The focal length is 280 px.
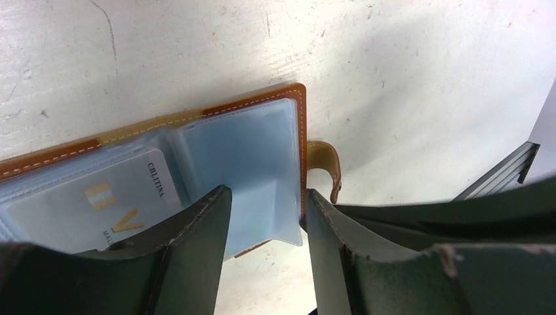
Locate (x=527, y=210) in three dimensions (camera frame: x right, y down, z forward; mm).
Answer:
(95, 19, 106)

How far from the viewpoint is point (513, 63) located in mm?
316

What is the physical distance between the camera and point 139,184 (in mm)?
120

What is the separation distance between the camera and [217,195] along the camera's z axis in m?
0.127

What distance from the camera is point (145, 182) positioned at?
12.1 cm

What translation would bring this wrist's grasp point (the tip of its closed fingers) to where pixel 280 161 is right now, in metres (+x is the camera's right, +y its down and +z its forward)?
(0.007, -0.017, 0.012)

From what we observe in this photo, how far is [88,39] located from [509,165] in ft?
2.045

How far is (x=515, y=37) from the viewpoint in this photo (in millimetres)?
291

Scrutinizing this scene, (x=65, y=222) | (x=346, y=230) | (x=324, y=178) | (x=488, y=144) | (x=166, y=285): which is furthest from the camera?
(x=488, y=144)

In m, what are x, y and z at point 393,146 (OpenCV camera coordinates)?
(0.102, -0.013, 0.247)

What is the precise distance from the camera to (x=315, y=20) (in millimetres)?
149

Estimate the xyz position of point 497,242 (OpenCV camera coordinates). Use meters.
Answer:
(0.083, 0.031, 0.105)

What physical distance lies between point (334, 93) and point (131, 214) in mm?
133

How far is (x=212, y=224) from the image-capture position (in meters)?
0.110

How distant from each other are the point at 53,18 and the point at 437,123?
0.970 ft

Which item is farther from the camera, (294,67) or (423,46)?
(423,46)

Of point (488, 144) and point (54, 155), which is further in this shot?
point (488, 144)

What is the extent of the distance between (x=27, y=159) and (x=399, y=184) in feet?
0.932

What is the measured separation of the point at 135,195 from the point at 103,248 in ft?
0.090

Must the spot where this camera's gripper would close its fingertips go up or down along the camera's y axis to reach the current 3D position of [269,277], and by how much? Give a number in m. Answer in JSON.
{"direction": "down", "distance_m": 0.077}

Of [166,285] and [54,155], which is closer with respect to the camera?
[166,285]

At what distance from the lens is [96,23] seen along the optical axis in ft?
0.326

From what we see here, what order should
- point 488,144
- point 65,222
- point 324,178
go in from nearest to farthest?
point 65,222 < point 324,178 < point 488,144

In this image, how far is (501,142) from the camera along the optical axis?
1.359 ft

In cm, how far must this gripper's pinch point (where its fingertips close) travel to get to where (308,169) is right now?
5.3

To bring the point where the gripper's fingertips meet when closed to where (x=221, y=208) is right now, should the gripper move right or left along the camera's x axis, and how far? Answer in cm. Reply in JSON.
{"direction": "left", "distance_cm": 2.0}

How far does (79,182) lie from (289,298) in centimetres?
21.2
